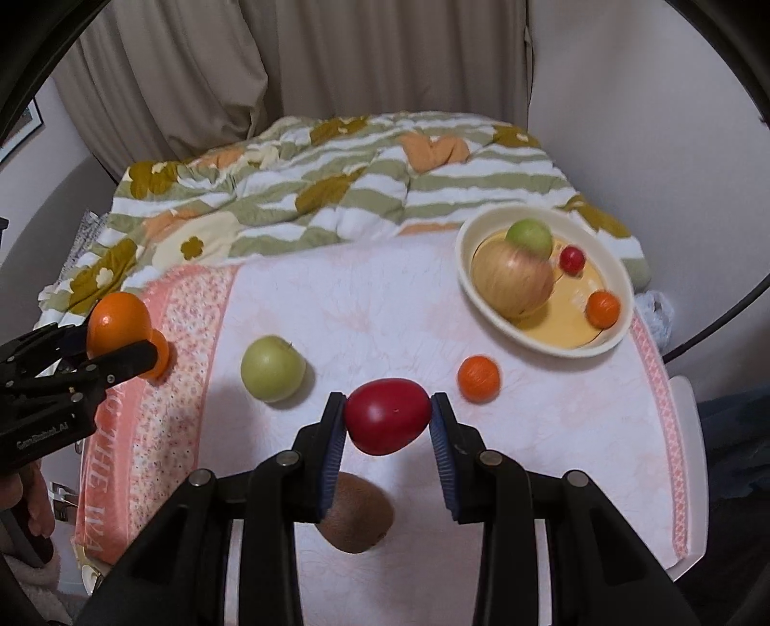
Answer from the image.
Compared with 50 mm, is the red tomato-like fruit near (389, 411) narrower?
Yep.
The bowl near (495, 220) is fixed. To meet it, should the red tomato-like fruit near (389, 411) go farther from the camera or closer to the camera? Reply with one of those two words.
farther
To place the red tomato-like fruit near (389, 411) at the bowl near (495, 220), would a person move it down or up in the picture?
up
